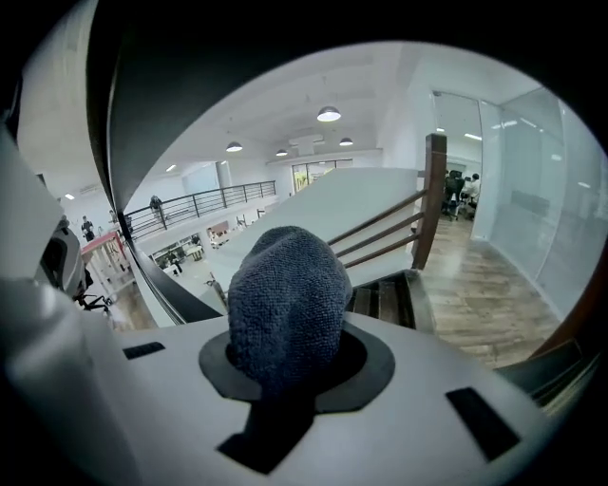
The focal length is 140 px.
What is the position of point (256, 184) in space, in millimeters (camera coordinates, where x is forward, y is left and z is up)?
(6913, 2323, 2781)

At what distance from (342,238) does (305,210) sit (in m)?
0.532

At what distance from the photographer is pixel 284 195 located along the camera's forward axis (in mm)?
7990

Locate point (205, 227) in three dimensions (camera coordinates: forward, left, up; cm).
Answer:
(459.6, 347.8, 41.6)

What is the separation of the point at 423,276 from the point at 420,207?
0.655 m

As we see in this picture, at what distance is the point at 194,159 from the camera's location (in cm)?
395.6

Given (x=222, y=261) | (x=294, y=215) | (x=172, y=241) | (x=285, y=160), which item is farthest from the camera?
(x=285, y=160)

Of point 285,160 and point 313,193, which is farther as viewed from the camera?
point 285,160

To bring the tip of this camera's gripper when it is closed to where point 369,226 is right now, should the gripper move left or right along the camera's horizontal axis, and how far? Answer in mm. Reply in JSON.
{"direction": "right", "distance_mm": 672}

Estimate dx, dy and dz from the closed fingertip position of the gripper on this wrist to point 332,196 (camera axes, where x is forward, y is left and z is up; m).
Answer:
(1.335, -0.314, 0.500)

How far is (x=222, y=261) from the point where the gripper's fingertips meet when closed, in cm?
333.7

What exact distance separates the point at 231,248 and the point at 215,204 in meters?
3.837

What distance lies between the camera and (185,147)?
3345 mm

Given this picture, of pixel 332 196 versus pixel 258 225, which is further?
pixel 258 225

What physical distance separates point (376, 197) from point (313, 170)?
671.2 cm

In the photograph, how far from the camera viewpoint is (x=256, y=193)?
7.029 metres

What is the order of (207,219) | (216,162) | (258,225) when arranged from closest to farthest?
(258,225) < (207,219) < (216,162)

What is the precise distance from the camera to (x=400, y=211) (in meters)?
1.176

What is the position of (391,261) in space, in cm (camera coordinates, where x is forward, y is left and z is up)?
(135.6, -93.8, -23.8)

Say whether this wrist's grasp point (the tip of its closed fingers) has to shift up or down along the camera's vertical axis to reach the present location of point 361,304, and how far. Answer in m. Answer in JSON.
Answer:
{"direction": "down", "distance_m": 0.611}

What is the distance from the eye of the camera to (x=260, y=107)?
124.68 inches

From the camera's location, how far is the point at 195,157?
12.816 ft

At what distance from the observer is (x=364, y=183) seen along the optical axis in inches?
49.56

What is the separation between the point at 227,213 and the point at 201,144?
2708mm

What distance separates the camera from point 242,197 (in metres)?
6.440

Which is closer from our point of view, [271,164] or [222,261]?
[222,261]

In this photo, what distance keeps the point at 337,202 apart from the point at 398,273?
3.171ft
